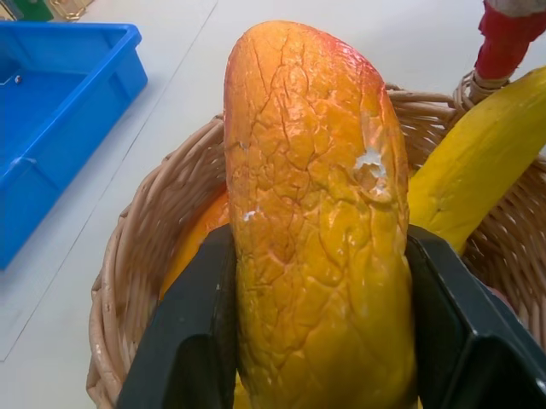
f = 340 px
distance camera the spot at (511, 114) about 0.129 meters
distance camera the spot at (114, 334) about 0.125 meters
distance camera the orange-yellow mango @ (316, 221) about 0.066 meters
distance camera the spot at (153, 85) about 0.392 meters
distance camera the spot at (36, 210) about 0.289 meters
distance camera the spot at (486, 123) about 0.134 meters
